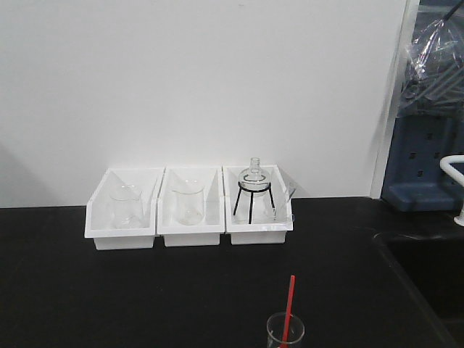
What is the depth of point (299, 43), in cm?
88.6
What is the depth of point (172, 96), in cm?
91.5
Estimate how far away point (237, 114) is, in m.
0.945
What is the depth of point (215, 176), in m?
0.996
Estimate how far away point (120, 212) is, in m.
0.951
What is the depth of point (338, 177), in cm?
103.7
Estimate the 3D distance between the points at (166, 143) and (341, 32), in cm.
52.9
